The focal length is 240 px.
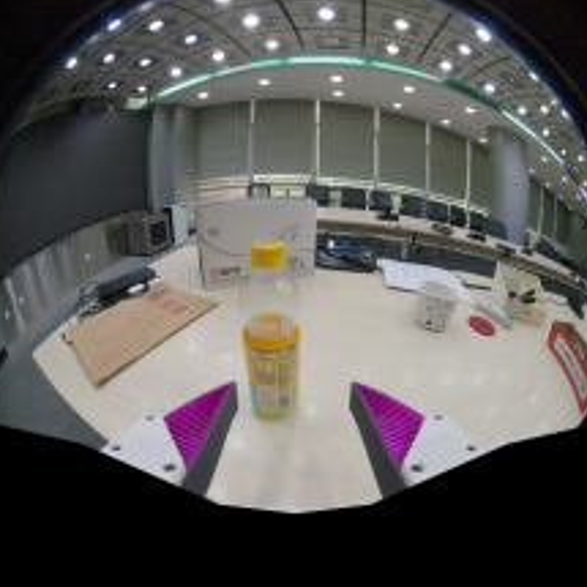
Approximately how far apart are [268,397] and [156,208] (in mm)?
4531

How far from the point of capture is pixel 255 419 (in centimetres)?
27.3

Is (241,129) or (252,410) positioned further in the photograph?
(241,129)

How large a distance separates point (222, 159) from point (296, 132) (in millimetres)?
1711

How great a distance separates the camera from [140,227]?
3022mm

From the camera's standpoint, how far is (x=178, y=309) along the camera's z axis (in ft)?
1.662

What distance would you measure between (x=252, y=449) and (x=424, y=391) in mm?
261

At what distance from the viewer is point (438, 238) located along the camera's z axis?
5.441ft

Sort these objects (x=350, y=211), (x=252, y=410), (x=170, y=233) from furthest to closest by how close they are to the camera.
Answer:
(x=170, y=233), (x=350, y=211), (x=252, y=410)

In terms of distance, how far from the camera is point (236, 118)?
160.55 inches

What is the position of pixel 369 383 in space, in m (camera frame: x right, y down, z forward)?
(0.115, 0.136, 0.329)

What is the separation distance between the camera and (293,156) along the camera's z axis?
4.519m

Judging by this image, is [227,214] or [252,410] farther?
[227,214]

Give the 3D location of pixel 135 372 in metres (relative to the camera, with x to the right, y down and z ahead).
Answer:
(-0.270, 0.134, 0.323)

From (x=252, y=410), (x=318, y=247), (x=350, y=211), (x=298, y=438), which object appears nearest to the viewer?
(x=298, y=438)

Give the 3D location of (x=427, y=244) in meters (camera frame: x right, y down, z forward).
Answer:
(1.125, -0.418, 1.756)

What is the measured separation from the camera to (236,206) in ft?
1.758

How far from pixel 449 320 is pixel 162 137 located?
16.232 feet

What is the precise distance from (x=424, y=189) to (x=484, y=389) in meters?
5.888

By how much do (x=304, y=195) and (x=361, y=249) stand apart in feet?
14.309

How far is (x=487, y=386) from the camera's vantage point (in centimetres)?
28.3

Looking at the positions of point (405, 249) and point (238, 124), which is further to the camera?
point (238, 124)

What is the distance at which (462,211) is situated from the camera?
4.624 metres
